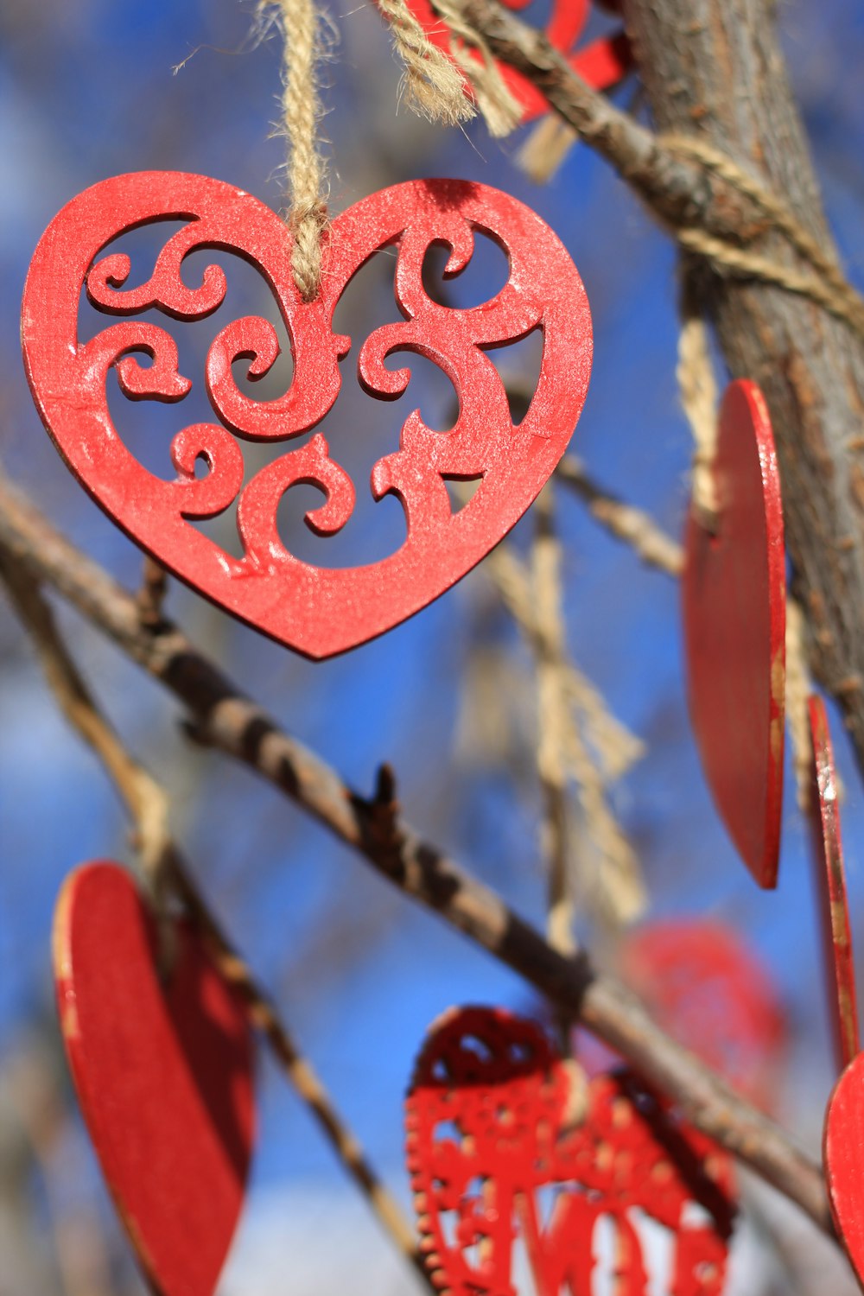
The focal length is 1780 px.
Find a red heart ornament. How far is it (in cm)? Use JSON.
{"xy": [310, 393], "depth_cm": 24.9}
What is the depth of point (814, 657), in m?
0.29
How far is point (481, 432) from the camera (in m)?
0.25
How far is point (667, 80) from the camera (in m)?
0.29
